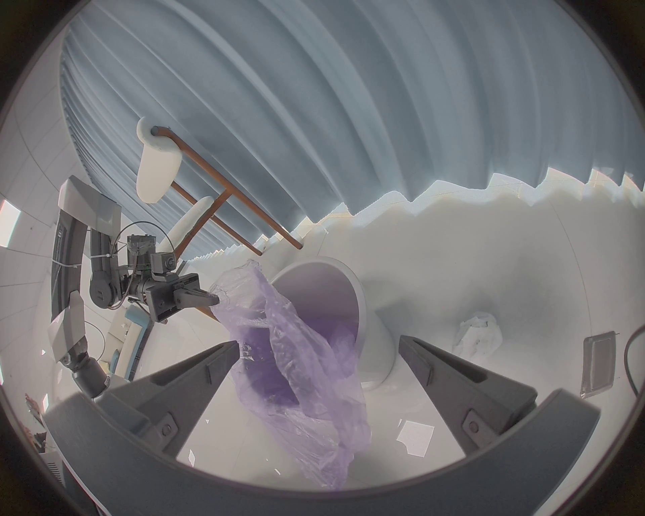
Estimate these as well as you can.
### Quick one: depth of the spot at pixel (302, 142)?
471 millimetres

### Hey, which is nearer the camera, the spot at pixel (225, 119) or the spot at pixel (177, 217)?
The spot at pixel (225, 119)

### the depth at the spot at pixel (191, 187)?
767 millimetres

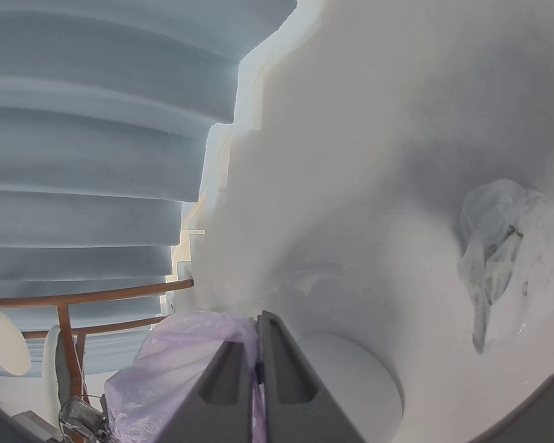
### Quick one: depth of the spot at pixel (353, 255)?
242 millimetres

### Hey, which is nearer the camera, the spot at pixel (309, 124) or the spot at pixel (181, 162)?
The spot at pixel (309, 124)

### the depth at the spot at pixel (380, 26)?
192 millimetres

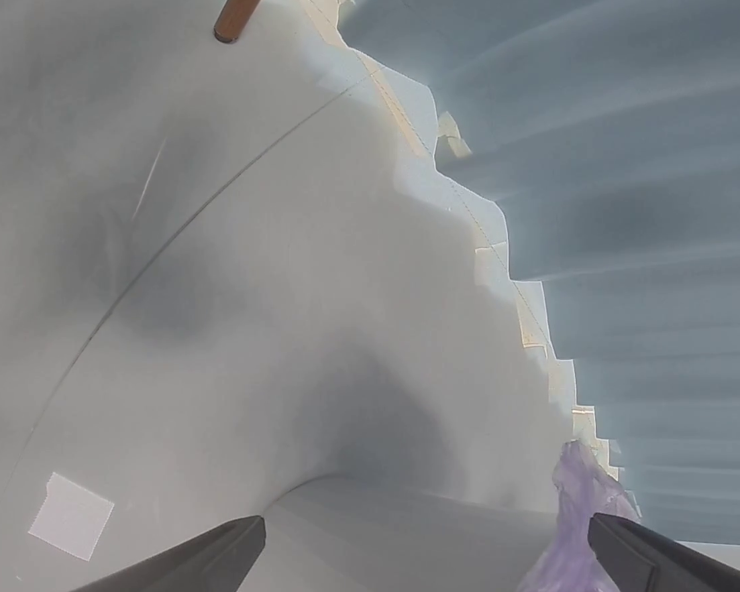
### Quick one: depth of the spot at pixel (238, 135)?
316 millimetres

### Hey, which is nearer the camera, the spot at pixel (173, 327) or the spot at pixel (237, 81)?
The spot at pixel (173, 327)

### the depth at the spot at pixel (727, 479)?
570 millimetres

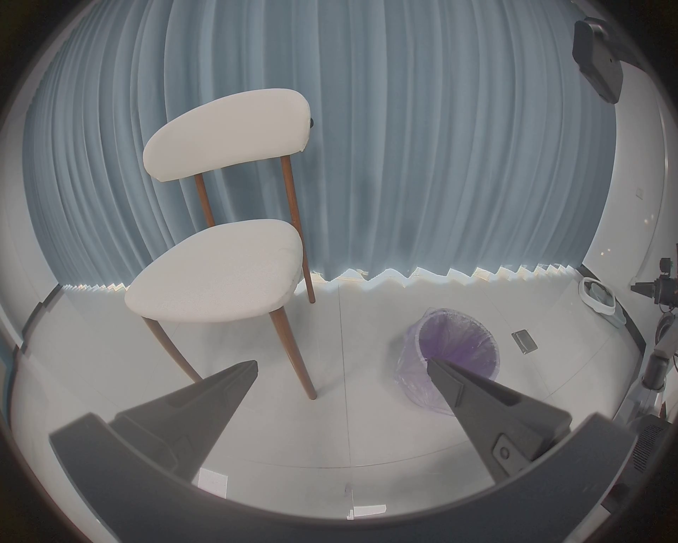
### Quick one: depth of the spot at pixel (310, 245)?
791 millimetres

### Hey, which is nearer the camera, the spot at pixel (497, 229) or the spot at pixel (418, 356)?
The spot at pixel (418, 356)

### the depth at the spot at pixel (259, 236)?
394 millimetres

